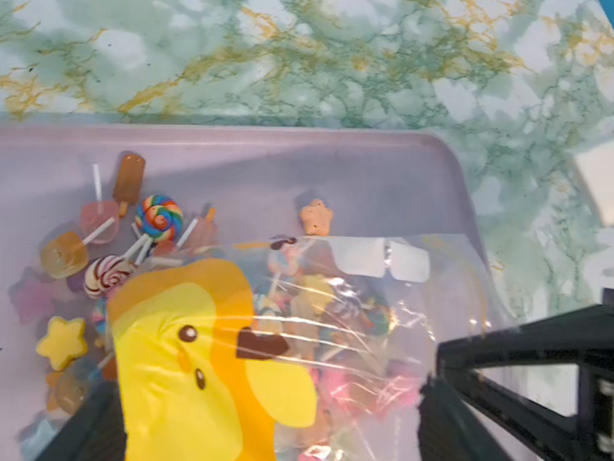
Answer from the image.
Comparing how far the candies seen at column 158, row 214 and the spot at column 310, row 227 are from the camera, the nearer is the candies seen at column 158, row 214.
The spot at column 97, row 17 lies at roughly 0.288 m from the camera.
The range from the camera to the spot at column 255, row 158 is 0.323 m.
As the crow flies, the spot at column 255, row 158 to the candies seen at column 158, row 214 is 0.078 m.
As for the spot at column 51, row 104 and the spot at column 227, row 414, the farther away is the spot at column 51, row 104.
